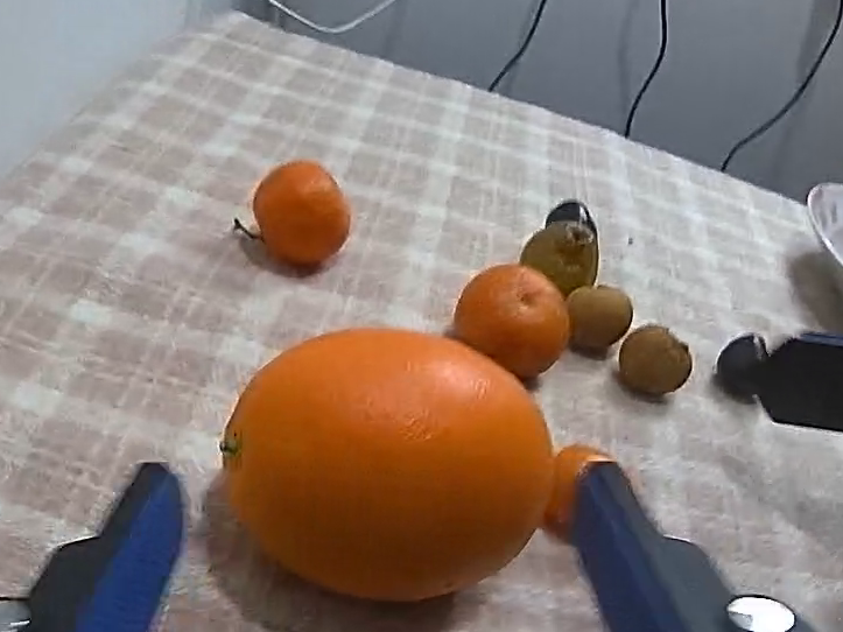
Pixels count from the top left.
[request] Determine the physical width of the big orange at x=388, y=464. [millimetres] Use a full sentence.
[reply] For the big orange at x=388, y=464, the width is 71 mm.
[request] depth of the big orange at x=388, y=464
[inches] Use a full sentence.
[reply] Looking through the camera, the big orange at x=388, y=464 is about 5.3 in away.
